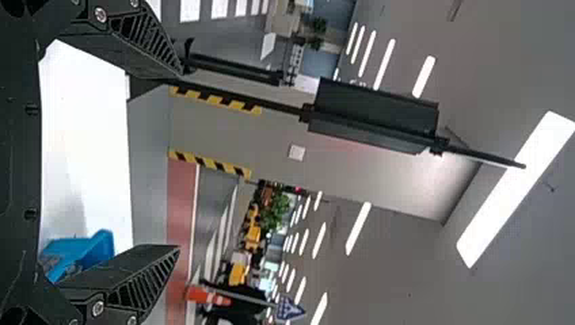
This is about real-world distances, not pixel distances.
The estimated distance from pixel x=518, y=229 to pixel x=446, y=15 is 124.6 in.
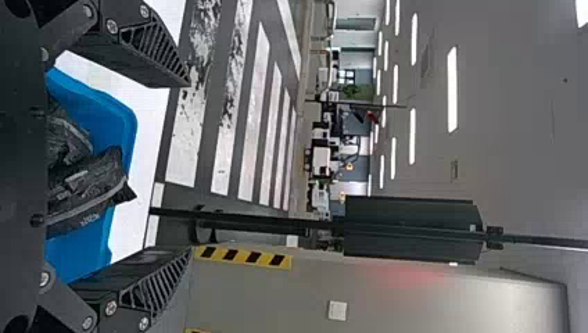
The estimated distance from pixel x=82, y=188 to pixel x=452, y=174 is 183.1 in.
